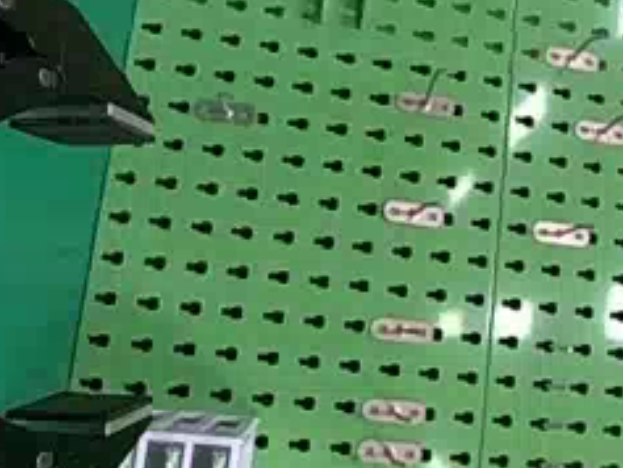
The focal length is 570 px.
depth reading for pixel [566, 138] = 74 centimeters.
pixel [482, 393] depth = 68 centimeters.
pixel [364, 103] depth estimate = 75 centimeters.
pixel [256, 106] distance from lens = 75 centimeters.
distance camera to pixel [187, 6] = 78 centimeters.
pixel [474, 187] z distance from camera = 75 centimeters.
